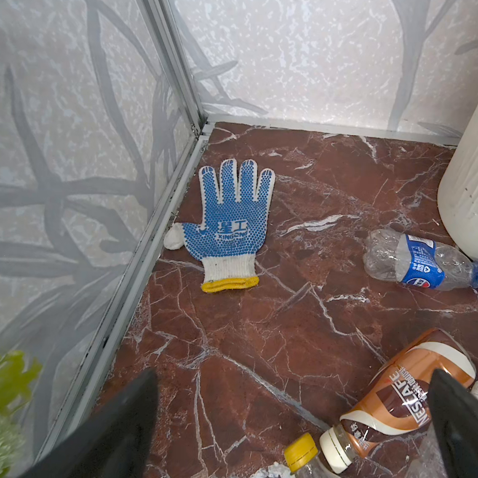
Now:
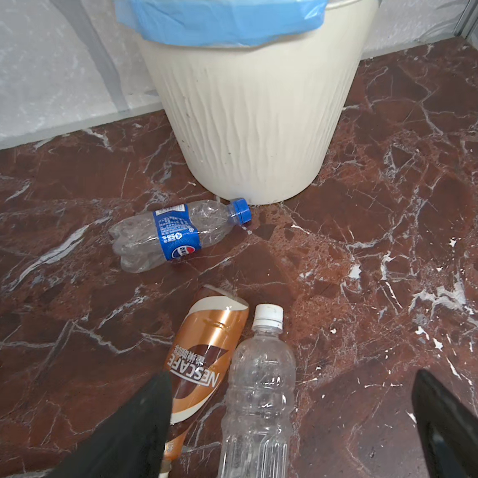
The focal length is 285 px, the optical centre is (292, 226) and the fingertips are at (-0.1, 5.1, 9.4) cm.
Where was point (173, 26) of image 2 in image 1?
out of view
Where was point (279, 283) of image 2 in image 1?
out of view
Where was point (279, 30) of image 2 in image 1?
out of view
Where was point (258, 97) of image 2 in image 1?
out of view
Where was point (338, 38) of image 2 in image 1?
out of view
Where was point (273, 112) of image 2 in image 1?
out of view
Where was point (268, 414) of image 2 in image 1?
out of view
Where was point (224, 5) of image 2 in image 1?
out of view
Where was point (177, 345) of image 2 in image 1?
[403, 367]
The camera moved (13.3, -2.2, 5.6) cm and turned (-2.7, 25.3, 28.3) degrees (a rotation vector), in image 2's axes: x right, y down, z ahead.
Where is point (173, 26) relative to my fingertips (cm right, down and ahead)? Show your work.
In image 1: out of view, so can't triangulate
Depth by eye ≈ 19.7 cm
Right of the camera ≈ -8.2 cm
Down from the camera ≈ -13.0 cm
From the fingertips = (right, down, depth) - fingertips = (-8.2, -13.0, 19.7) - (-0.1, 5.1, 9.4) = (-8.1, -18.1, 10.3) cm
Between the fingers? no
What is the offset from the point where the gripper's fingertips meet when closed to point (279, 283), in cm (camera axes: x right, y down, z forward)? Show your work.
In image 1: out of view, so can't triangulate
Depth by eye ≈ 35.4 cm
Right of the camera ≈ -1.7 cm
Down from the camera ≈ 6.7 cm
From the fingertips = (right, down, depth) - fingertips = (-1.7, 6.7, 35.4) - (-0.1, 5.1, 9.4) = (-1.6, 1.6, 26.0) cm
Between the fingers? no
